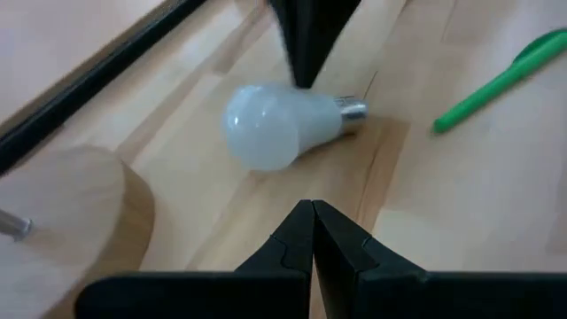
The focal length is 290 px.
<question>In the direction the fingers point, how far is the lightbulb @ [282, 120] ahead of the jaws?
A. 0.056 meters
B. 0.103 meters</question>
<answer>A.</answer>
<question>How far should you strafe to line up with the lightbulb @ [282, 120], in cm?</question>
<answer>1.2 centimeters left</answer>
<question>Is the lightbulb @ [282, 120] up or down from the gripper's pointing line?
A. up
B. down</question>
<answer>A.</answer>
